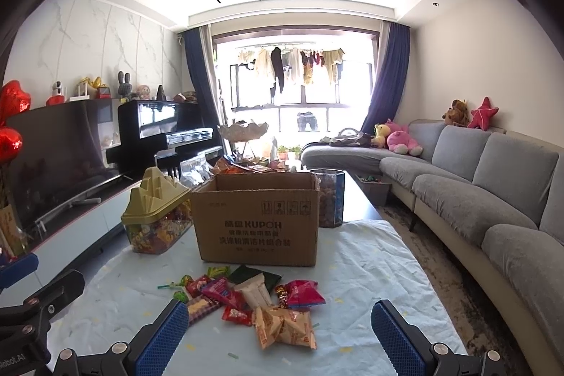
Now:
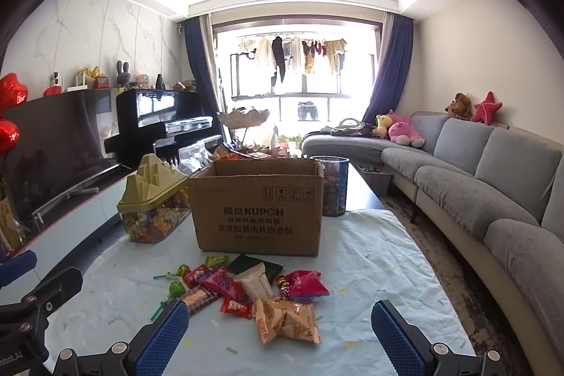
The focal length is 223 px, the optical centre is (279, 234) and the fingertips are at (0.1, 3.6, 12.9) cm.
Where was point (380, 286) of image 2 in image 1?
[375, 294]
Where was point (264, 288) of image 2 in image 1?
[263, 297]
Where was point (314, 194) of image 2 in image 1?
[310, 207]
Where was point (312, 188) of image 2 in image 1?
[308, 202]
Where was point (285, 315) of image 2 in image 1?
[283, 322]
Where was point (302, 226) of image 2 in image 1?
[299, 238]
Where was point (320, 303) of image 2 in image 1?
[317, 311]
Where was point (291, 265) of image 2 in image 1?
[289, 275]
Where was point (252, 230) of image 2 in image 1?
[252, 242]
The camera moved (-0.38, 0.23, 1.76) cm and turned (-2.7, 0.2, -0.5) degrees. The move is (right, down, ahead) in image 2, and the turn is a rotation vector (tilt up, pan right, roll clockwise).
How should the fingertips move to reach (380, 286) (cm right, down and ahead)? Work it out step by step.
In image 1: (375, 294)
Lens distortion: small
With the camera's turn undone = (375, 294) rotated by (2.7, -0.2, 0.5) degrees = (373, 284)
Parallax in x = 373 − 380 = -7 px, too small to triangulate
Depth ≈ 32.6 cm
Right of the camera ≈ 16.3 cm
Down from the camera ≈ 8.4 cm
Offset = (right, down, depth) − fingertips = (16.3, 8.4, 32.6) − (0.1, 3.6, 12.9) = (16.2, 4.8, 19.7) cm
If I closed now, would that point be between the fingertips? no
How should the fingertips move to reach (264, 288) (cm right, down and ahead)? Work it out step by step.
In image 1: (263, 297)
Lens distortion: small
With the camera's turn undone = (263, 297) rotated by (2.7, -0.2, 0.5) degrees = (262, 286)
Parallax in x = 262 − 264 = -2 px, too small to triangulate
Depth ≈ 29.9 cm
Right of the camera ≈ -2.1 cm
Down from the camera ≈ 7.4 cm
Offset = (right, down, depth) − fingertips = (-2.1, 7.4, 29.9) − (0.1, 3.6, 12.9) = (-2.2, 3.8, 17.0) cm
If I closed now, would that point be between the fingertips? no
